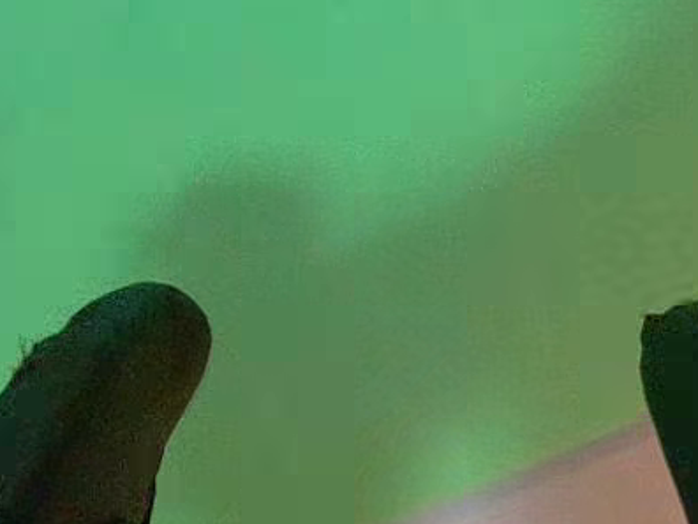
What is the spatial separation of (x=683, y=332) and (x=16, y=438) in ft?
0.25

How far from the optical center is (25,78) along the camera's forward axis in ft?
0.58

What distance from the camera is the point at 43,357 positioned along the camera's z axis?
0.08 m

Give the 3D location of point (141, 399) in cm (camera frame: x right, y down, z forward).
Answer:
(-2.3, 1.5, 7.9)

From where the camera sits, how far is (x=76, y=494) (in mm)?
67

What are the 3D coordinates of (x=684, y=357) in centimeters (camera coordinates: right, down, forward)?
(4.2, 1.2, 8.8)

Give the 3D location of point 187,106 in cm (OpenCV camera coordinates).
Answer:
(-4.2, -4.0, 18.9)

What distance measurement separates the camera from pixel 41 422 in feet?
0.22

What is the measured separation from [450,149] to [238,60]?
6.5 cm

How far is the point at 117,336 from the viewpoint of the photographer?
0.08m

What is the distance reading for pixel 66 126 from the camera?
18.5 centimetres

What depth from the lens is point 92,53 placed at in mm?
179

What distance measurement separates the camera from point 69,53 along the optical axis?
17.7cm

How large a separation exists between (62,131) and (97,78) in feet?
0.06

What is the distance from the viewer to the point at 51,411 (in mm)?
68
